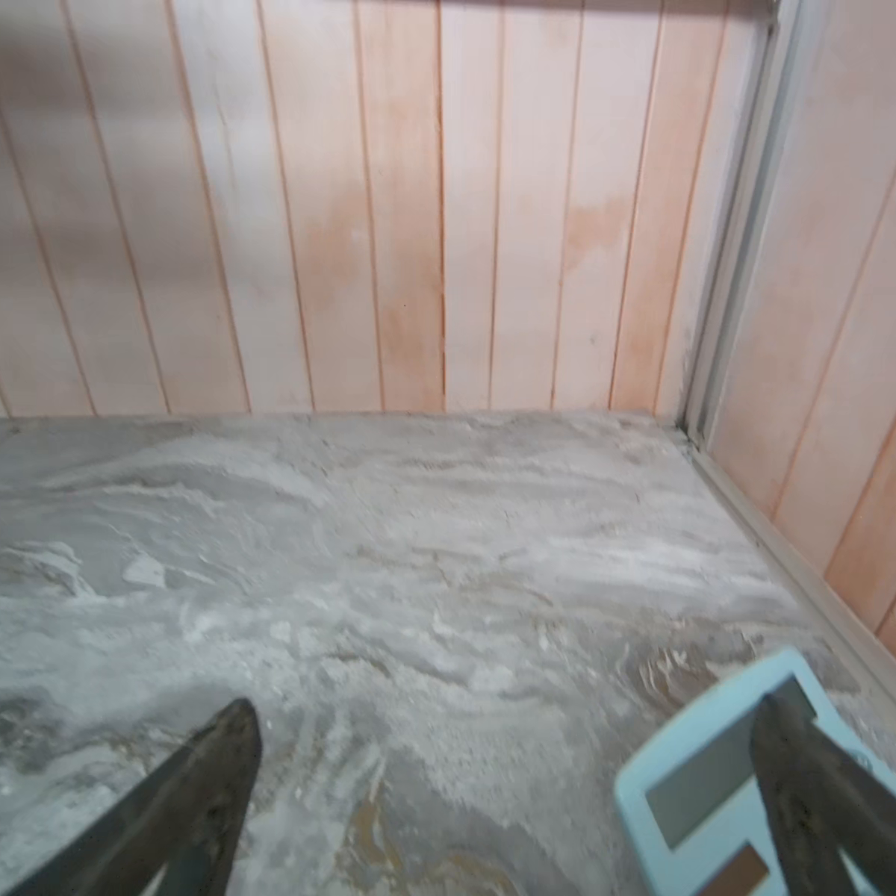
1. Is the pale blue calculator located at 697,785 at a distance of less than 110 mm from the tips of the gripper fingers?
Nope.
